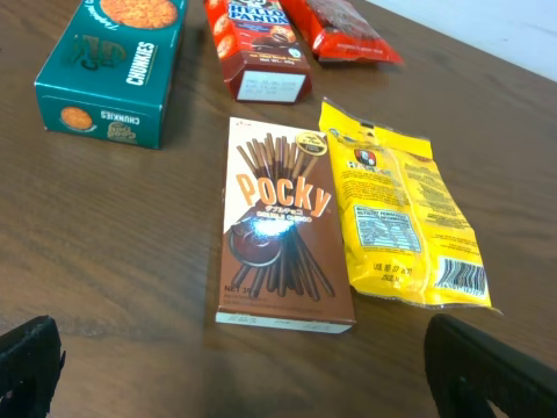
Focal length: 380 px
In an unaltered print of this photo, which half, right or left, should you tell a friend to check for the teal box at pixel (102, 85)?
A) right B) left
B
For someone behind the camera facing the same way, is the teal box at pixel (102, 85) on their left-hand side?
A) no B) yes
B
